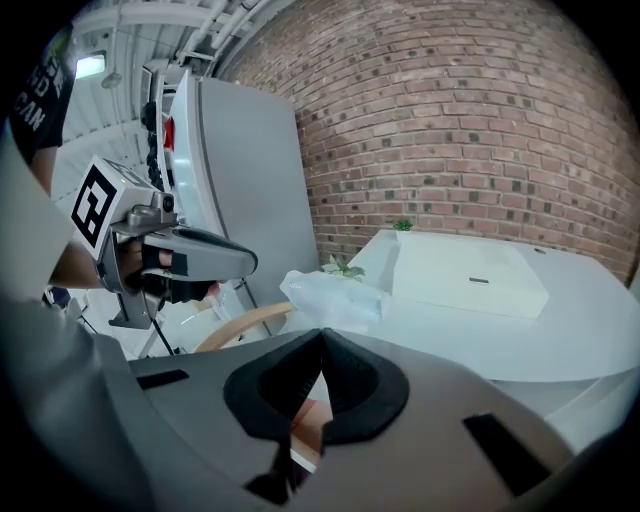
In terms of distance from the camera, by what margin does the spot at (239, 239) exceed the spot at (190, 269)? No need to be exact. 0.43 m.
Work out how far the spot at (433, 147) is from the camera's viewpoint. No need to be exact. 0.45 m.
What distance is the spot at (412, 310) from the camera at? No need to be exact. 0.25 m.
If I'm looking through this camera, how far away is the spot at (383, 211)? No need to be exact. 0.69 m.
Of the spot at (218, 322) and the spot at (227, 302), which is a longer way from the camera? The spot at (218, 322).
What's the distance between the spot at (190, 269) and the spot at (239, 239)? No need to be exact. 0.48 m.
